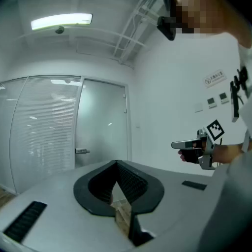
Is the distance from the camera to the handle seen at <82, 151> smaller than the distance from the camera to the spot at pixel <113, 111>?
yes
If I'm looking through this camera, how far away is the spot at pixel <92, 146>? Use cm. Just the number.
102.8
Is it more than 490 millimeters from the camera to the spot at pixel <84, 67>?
yes
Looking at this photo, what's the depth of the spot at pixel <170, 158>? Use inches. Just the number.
33.0
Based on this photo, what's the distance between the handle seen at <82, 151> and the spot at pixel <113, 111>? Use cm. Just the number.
84.0
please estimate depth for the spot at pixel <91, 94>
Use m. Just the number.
1.118
